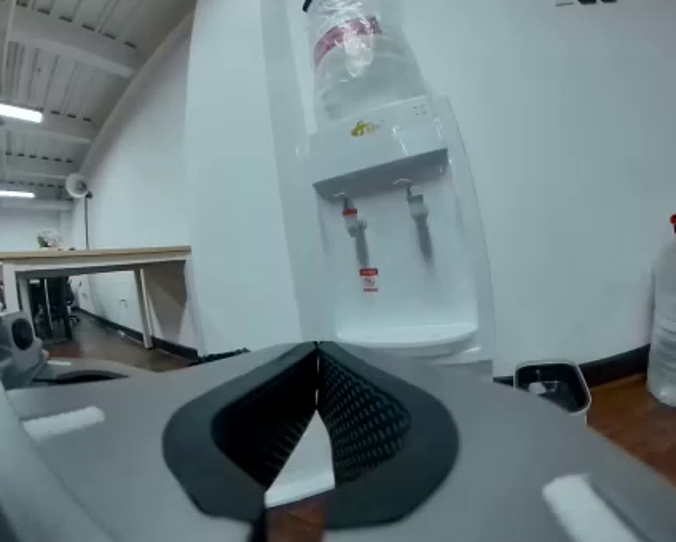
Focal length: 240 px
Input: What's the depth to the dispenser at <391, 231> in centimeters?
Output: 40.8 cm.
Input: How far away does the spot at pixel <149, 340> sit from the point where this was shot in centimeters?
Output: 164.9 cm.
